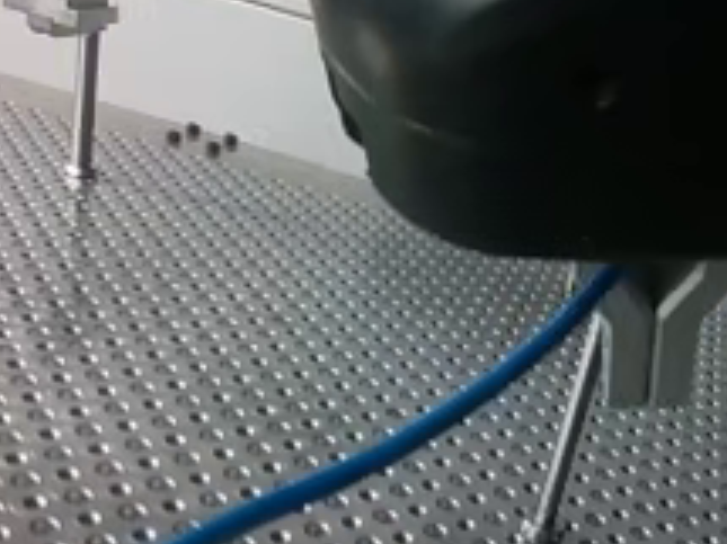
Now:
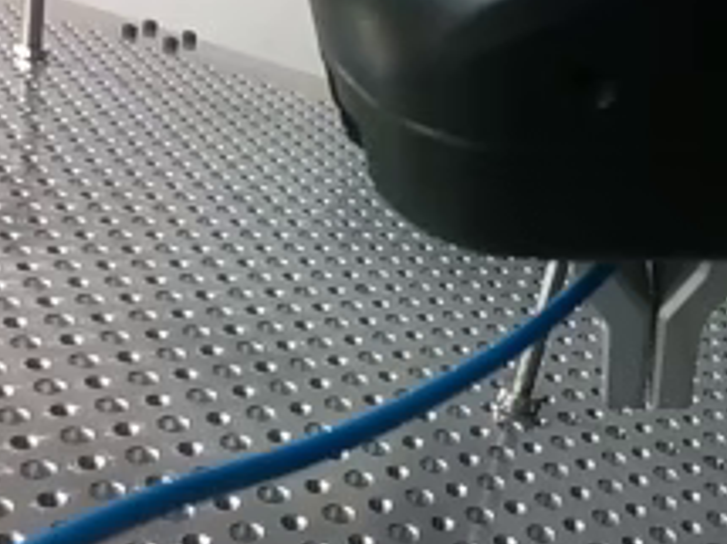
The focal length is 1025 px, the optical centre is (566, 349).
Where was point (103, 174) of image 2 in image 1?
[150, 301]
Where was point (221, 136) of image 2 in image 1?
[261, 251]
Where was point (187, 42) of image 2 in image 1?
[228, 145]
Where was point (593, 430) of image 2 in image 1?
out of view
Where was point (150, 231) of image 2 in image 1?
[195, 363]
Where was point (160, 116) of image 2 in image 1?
[203, 232]
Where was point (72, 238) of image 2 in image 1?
[123, 376]
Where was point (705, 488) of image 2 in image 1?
out of view
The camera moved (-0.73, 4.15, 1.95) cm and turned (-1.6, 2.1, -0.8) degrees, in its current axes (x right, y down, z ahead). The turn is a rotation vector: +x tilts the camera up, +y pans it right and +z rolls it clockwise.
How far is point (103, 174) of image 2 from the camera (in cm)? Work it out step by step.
Match in image 1: (150, 301)
Lens distortion: small
Without the rotation = (150, 301) rotated by (1.6, -2.1, 0.8) degrees = (106, 265)
Shift in y = 265 - 174 = 91 px
Pixels from centre = 265 - 349 = -84 px
Depth = (focal length * move down - pixels from centre * move ahead) / shift = (1025 * 4.15 - (-84) * 1.95) / 91 = (4253.75 - (-163.8)) / 91 = 4417.55 / 91 = 48.5 cm
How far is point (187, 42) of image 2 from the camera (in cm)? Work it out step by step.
Match in image 1: (228, 145)
Lens distortion: small
Without the rotation = (228, 145) rotated by (1.6, -2.1, 0.8) degrees = (187, 107)
Shift in y = 107 - 42 = 65 px
Pixels from centre = 107 - 349 = -242 px
Depth = (focal length * move down - pixels from centre * move ahead) / shift = (1025 * 4.15 - (-242) * 1.95) / 65 = (4253.75 - (-471.9)) / 65 = 4725.65 / 65 = 72.7 cm
